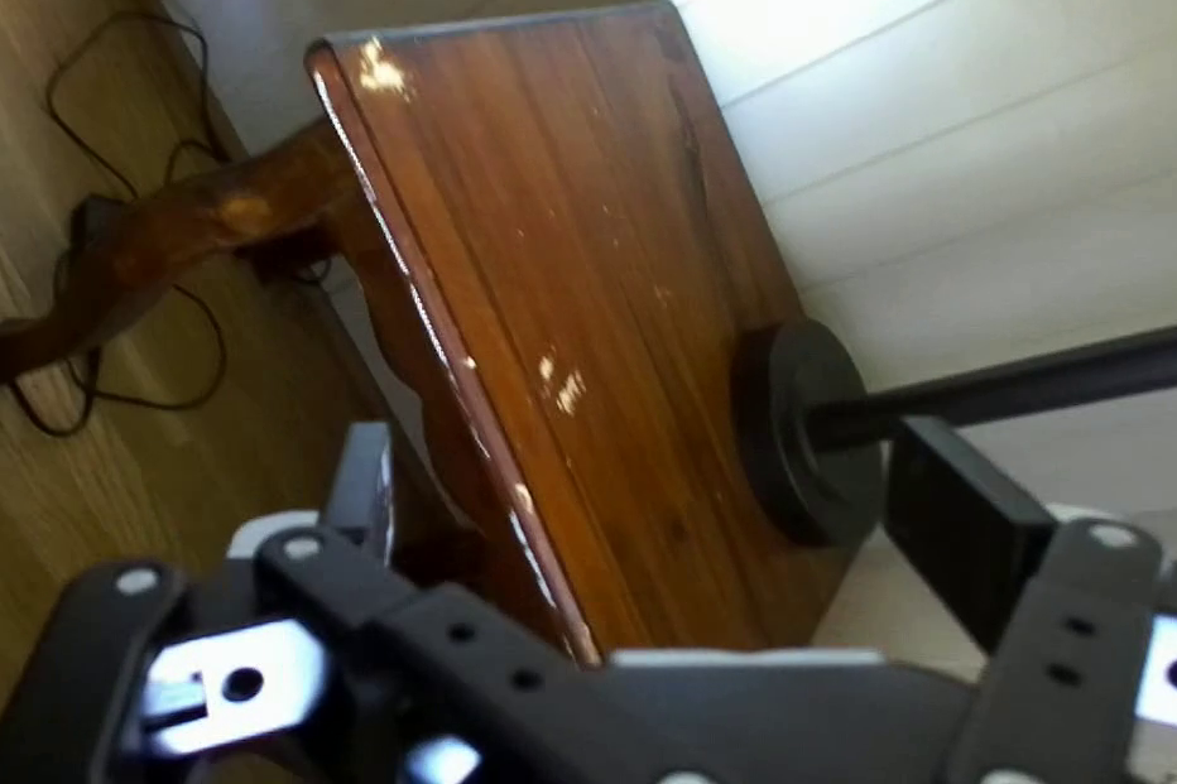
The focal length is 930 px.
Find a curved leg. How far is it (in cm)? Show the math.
Location: (254, 201)
Opposite edges: (127, 208), (171, 283)
Size in the image = sqrt((171 - 127)^2 + (283 - 208)^2) = 87 px
Physical size ≈ 4.6 cm
Distance from the camera = focal length * physical size / size in the image = 930 * 4.6 / 87 = 49.2 cm
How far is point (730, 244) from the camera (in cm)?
61.6
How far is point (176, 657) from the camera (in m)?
0.101
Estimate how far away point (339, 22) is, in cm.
81.0
